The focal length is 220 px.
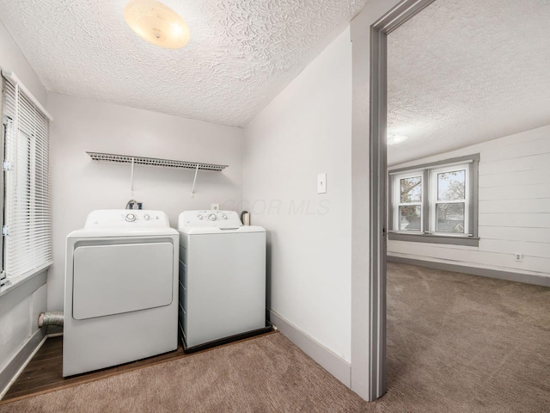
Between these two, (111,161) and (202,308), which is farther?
(111,161)

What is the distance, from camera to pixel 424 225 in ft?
15.7

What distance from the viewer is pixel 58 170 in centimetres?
209

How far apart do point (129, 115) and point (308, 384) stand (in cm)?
286

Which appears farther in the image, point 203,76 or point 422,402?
point 203,76

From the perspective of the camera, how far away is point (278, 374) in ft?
4.67

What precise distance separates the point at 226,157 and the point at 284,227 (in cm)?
136

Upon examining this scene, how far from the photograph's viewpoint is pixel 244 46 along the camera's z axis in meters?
1.50

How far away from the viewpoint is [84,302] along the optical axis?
4.80ft

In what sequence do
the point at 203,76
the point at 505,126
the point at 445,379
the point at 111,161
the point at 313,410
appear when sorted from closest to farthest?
the point at 313,410 < the point at 445,379 < the point at 203,76 < the point at 111,161 < the point at 505,126

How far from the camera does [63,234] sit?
209cm

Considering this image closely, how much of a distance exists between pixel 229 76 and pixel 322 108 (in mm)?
835

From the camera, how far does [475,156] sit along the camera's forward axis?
4047 millimetres

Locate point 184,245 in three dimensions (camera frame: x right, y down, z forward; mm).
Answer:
(-784, 338, 1929)

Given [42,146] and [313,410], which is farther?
[42,146]

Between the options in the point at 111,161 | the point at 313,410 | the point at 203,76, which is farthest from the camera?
the point at 111,161

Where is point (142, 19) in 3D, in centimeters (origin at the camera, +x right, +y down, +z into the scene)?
(-66, -93, 111)

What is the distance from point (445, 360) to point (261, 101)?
2.63m

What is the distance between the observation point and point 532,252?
11.3ft

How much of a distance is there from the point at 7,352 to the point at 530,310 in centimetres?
463

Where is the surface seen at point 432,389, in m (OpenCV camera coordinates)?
(0.92, 1.06, 1.30)

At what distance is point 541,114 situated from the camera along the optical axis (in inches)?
112

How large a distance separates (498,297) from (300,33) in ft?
12.7
